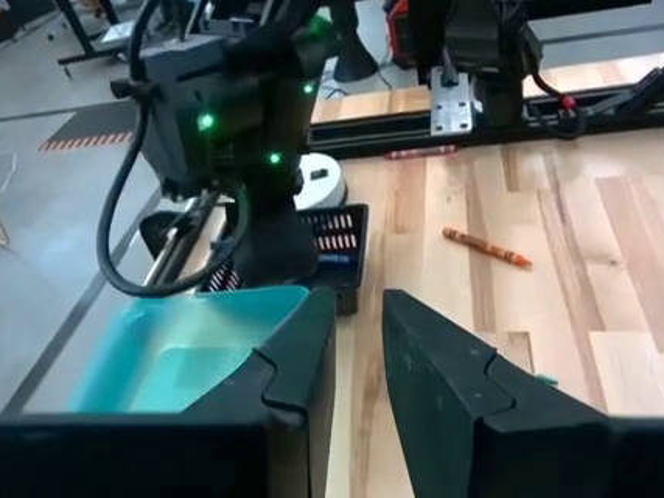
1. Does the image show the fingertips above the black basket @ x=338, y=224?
No.
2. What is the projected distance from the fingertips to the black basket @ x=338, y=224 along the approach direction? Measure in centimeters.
Along the tool axis, the black basket @ x=338, y=224 sits beyond the tool tip by 39 cm.
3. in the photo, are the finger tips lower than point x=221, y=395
No.
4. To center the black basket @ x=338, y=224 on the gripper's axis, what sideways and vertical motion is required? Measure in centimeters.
The alignment correction needed for the black basket @ x=338, y=224 in the gripper's frame is 1 cm right and 12 cm down.
